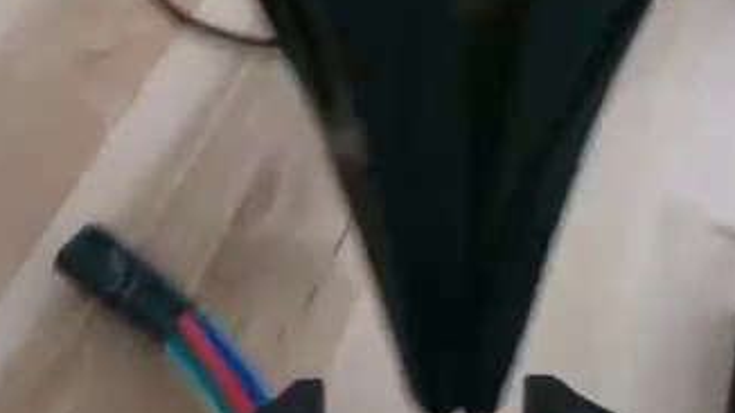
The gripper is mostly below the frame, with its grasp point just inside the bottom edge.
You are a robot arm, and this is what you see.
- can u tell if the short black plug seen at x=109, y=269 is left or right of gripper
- left
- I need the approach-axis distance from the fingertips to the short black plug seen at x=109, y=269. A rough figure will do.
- about 9 centimeters
